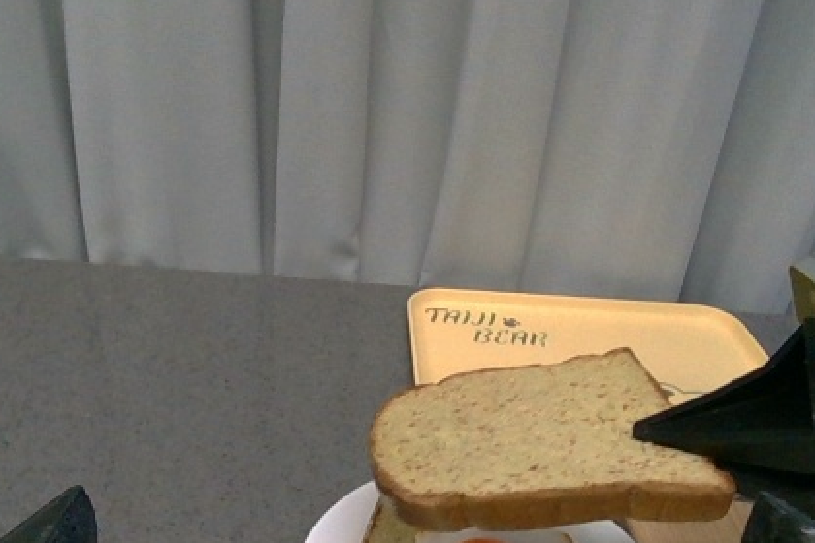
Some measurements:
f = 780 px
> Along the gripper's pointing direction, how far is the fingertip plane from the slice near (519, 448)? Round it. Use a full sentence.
In the pointing direction, the distance still to close between the jaws and the slice near (519, 448) is 8 in.
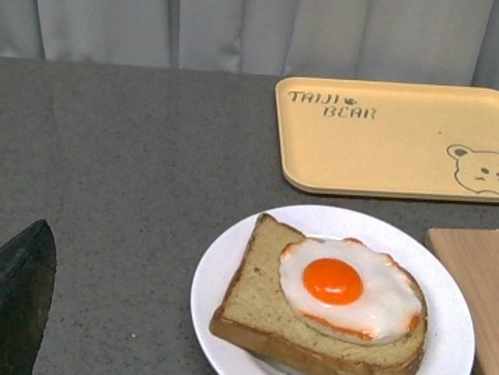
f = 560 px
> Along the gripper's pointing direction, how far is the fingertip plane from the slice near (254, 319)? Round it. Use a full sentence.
In the pointing direction, the distance still to close between the jaws and the slice near (254, 319) is 7 in.
